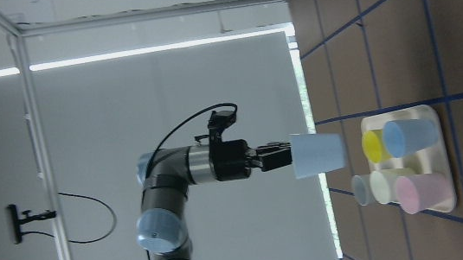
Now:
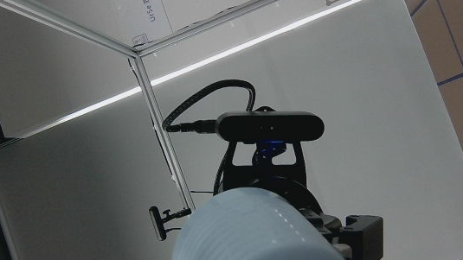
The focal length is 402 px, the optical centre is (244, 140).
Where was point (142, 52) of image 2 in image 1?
[26, 32]
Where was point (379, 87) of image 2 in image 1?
[257, 118]
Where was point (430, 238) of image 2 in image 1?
out of view
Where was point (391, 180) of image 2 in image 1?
[255, 207]
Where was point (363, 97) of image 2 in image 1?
[241, 124]
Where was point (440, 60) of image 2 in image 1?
[320, 102]
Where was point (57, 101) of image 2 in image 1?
out of view
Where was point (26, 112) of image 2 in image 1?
out of view
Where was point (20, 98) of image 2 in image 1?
out of view
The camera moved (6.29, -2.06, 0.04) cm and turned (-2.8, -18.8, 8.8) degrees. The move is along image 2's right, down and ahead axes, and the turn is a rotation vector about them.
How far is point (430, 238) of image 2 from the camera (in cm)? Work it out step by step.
In image 1: out of view, so can't triangulate
Depth by eye: about 239.1 cm
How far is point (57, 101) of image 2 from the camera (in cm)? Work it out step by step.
In image 1: out of view, so can't triangulate
Depth by eye: about 273.1 cm
